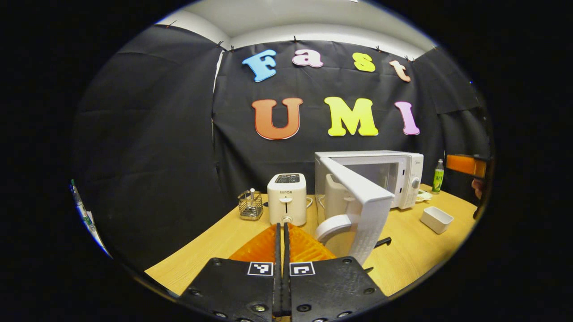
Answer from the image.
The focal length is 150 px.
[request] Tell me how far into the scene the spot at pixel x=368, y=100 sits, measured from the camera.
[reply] It's 29.1 inches away.
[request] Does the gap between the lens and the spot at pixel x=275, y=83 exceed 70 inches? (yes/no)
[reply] no
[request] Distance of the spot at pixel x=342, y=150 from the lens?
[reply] It's 30.5 inches away.
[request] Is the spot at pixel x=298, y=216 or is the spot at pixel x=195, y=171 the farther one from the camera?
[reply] the spot at pixel x=195, y=171
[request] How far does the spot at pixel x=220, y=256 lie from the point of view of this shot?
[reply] Estimated at 9.7 inches.
